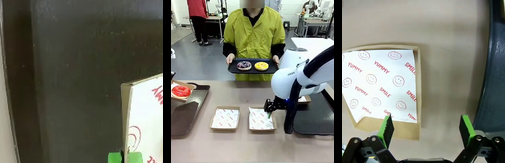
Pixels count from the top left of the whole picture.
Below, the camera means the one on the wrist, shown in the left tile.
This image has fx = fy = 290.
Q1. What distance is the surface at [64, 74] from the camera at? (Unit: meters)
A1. The depth is 0.257 meters.

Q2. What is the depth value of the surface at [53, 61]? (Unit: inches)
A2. Depth: 10.0 inches.

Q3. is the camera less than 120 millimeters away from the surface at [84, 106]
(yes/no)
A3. No

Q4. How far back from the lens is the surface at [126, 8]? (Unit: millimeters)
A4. Estimated at 232 millimeters.

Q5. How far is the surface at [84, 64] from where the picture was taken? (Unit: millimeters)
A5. About 252 millimeters.

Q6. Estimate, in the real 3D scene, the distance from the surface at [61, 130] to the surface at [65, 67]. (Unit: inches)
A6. They're about 2.4 inches apart.

